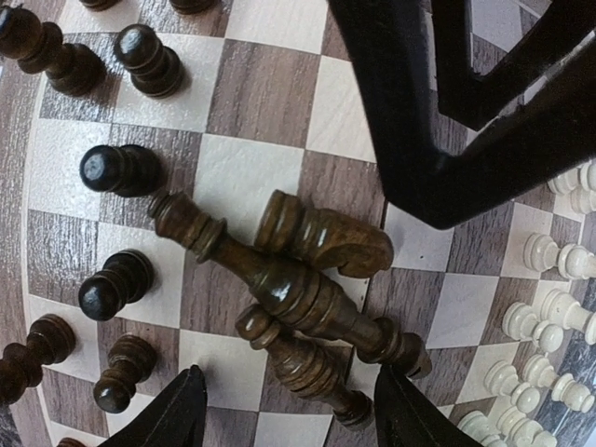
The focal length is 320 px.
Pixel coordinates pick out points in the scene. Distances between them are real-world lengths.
Q1. Let me check the distance from the spot at (x=321, y=335) to the spot at (x=216, y=17).
A1. around 10.0 centimetres

Q2. Camera-to-spot at (x=216, y=17) range?
A2. around 8.3 centimetres

Q3. From the camera's point of view, how much farther is the spot at (x=49, y=227) than the spot at (x=527, y=69)?
A3. around 2.4 centimetres

Q4. How distant is the spot at (x=527, y=69) from the spot at (x=167, y=24)?
A4. around 10.5 centimetres

